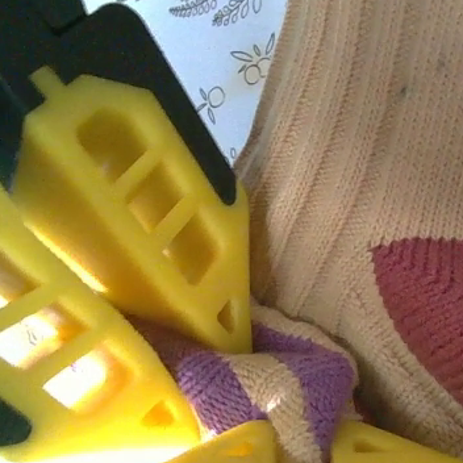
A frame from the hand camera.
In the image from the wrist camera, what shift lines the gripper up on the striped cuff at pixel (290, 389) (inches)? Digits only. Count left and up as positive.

[+0.1, +0.6]

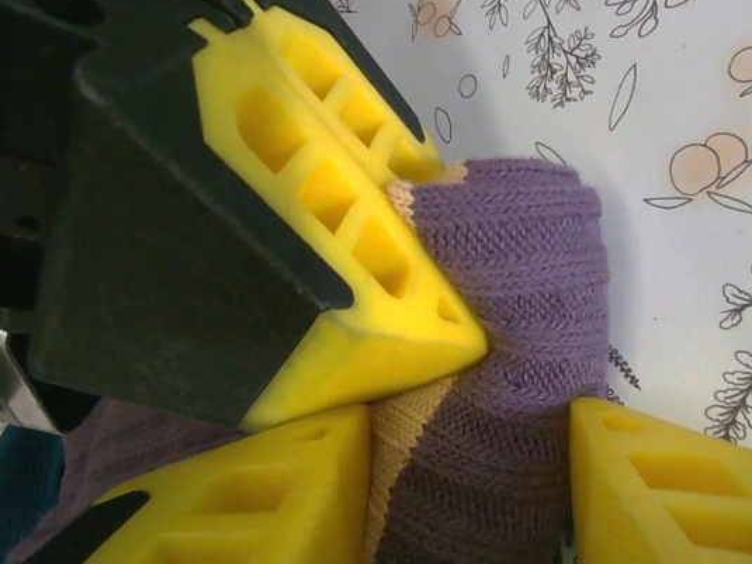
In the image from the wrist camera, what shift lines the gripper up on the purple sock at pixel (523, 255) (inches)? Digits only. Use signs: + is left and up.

[-0.4, +1.2]

